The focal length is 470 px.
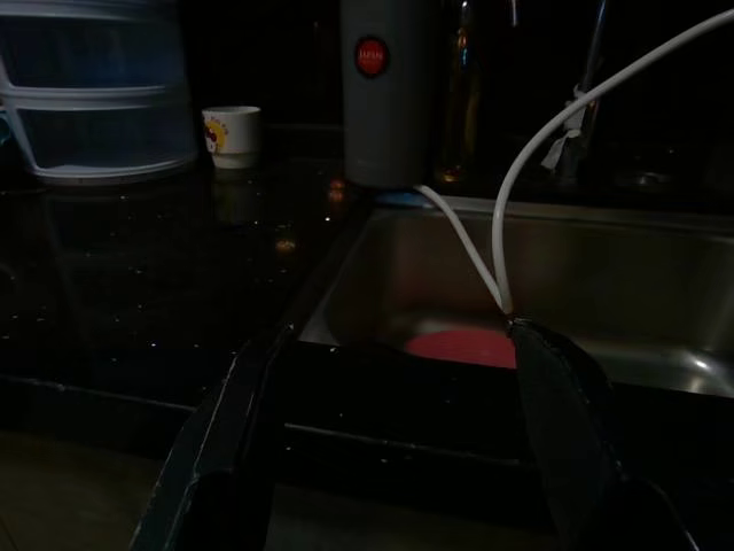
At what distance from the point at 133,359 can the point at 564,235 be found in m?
0.522

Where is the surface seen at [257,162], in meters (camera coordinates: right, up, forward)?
(-0.168, 0.162, 0.713)

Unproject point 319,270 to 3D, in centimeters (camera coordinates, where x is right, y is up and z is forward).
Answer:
(-4.1, -0.2, 40.5)

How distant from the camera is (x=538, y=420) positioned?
9.3 centimetres

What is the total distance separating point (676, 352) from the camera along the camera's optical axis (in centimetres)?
60.6

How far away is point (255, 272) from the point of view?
37.2 cm

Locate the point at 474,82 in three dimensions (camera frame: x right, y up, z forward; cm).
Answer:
(13.8, 23.8, 59.2)

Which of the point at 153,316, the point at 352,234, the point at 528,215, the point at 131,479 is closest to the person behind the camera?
the point at 131,479

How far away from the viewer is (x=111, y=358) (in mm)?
262

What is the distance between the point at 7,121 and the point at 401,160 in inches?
19.78

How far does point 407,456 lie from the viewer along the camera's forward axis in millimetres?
201

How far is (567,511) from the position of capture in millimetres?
77

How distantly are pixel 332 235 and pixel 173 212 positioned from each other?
0.187 m

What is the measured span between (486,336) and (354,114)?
0.341 meters

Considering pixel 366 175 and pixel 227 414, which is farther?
pixel 366 175

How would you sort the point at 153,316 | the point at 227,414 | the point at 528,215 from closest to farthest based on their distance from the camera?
the point at 227,414 → the point at 153,316 → the point at 528,215

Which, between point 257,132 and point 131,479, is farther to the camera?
point 257,132

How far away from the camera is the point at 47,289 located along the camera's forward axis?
13.14 inches

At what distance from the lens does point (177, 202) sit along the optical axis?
544 mm

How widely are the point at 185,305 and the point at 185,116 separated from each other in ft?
1.489

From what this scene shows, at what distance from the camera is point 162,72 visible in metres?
0.664

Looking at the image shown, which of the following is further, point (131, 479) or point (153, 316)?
point (153, 316)
